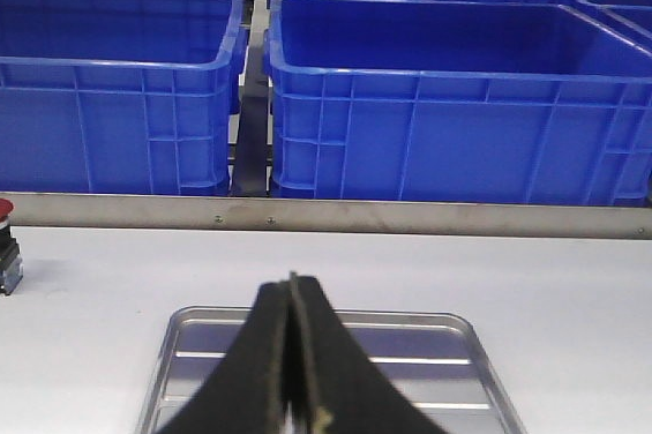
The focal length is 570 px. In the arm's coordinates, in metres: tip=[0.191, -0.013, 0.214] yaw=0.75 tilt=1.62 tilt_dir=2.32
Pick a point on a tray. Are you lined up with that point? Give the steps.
Tray: at (190, 353)
Going straight down, the gripper lands: below the image
Gap right in the image ≈ -0.063 m
Gap up in the image ≈ 0.252 m
Image right, in the arm's axes = (cos(yaw), sin(yaw)) = (cos(0.75), sin(0.75)) = (0.732, 0.682)
Image up, in the arm's axes = (-sin(yaw), cos(yaw)) = (-0.682, 0.732)
Move = gap right × image right + gap up × image up = -0.063 × (0.732, 0.682) + 0.252 × (-0.682, 0.732) = (-0.218, 0.141) m
Goal = tip + move = (0.191, -0.013) + (-0.218, 0.141) = (-0.027, 0.128) m
Length of the move = √((-0.218)² + 0.141²) = 0.260 m
Lined up (within 0.02 m)? 0.260 ≥ 0.02, so no
